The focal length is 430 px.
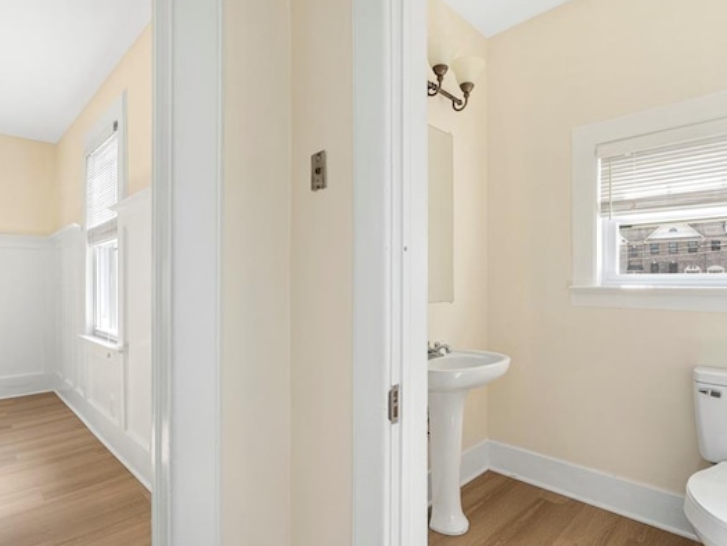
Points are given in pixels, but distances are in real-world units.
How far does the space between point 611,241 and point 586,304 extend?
35 cm

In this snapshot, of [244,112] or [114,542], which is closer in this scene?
[244,112]

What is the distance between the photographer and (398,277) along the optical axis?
1.03 meters

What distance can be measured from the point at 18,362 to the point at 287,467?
444cm

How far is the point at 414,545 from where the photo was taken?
3.48ft

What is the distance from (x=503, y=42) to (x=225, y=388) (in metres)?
2.46

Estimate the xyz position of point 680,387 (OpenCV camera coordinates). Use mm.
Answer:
(1457, 524, 1848)

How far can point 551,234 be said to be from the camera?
90.2 inches

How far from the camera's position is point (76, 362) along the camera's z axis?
13.0 feet

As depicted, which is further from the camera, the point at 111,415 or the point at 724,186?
the point at 111,415

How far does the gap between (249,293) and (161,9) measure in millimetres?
833

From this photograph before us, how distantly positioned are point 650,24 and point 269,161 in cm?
195

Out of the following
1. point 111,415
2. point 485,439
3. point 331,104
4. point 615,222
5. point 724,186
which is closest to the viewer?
point 331,104

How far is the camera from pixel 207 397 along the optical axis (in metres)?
1.25

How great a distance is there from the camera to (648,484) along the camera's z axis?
1927 millimetres

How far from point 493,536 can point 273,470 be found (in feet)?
3.84

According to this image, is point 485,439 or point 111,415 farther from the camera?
point 111,415

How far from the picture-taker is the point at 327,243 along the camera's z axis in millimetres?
1232

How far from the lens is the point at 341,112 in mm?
1178

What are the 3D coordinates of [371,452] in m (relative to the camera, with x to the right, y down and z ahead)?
(0.02, 0.44, 1.05)

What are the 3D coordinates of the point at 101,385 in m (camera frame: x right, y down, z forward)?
(-1.89, 0.82, 3.25)

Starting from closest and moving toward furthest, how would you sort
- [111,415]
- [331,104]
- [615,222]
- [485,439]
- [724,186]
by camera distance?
[331,104]
[724,186]
[615,222]
[485,439]
[111,415]

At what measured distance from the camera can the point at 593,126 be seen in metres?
2.13
